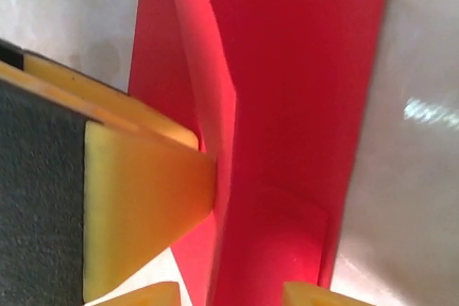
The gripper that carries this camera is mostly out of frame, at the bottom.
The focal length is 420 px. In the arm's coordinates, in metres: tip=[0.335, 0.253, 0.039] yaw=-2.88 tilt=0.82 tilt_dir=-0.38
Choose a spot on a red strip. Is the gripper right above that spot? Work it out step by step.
Red strip: at (283, 44)
Spot straight below the gripper: (295, 273)
Gap right in the picture: about -0.001 m
Gap up in the picture: about 0.062 m
Picture right, in the arm's axes = (cos(yaw), sin(yaw)) = (cos(-2.88), sin(-2.88)) = (-0.966, -0.259)
Picture up, in the arm's axes = (-sin(yaw), cos(yaw)) = (0.259, -0.966)
Move = gap right * picture right + gap up * picture up = -0.001 * (-0.966, -0.259) + 0.062 * (0.259, -0.966) = (0.017, -0.060) m
Goal = tip + move = (0.335, 0.253) + (0.017, -0.060) = (0.352, 0.193) m
Distance to move = sqrt(0.017^2 + (-0.060)^2) = 0.062 m
Lined up (within 0.02 m)? 0.062 >= 0.02, so no
